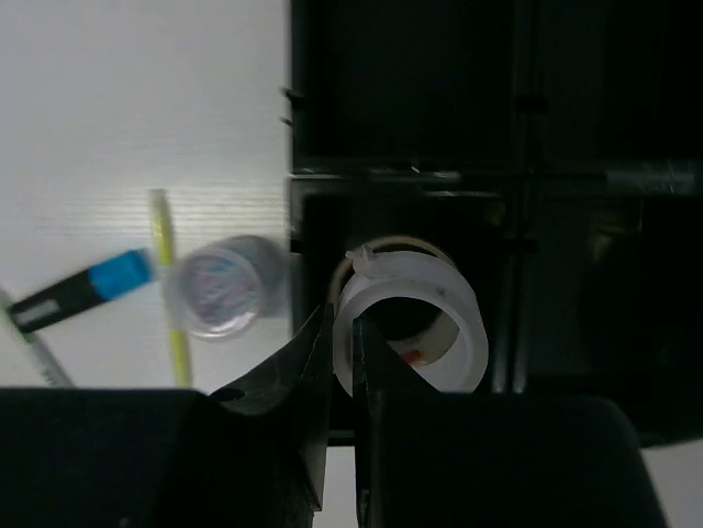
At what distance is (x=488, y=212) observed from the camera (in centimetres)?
22.8

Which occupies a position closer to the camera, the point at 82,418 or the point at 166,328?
the point at 82,418

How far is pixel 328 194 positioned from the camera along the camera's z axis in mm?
219

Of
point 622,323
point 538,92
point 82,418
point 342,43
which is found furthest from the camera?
point 622,323

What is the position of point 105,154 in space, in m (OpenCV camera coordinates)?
(-0.178, -0.074, 0.297)

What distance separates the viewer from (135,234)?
0.306 m

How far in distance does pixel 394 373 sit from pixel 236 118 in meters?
0.254

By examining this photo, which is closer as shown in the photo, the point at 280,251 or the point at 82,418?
the point at 82,418

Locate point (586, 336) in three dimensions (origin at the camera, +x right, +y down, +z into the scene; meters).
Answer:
(0.162, 0.054, 0.308)

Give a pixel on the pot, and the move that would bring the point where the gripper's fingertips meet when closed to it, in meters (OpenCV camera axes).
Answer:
(226,288), offset (-0.077, -0.002, 0.117)

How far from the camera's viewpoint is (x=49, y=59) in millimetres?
289

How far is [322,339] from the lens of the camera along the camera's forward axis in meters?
0.111

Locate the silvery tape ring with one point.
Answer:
(409, 281)

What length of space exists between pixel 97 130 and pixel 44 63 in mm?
54

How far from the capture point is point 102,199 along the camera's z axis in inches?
11.90

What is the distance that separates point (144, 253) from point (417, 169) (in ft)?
0.685

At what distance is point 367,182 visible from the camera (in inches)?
8.64

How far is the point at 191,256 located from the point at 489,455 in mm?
258

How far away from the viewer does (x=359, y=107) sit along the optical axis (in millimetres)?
287
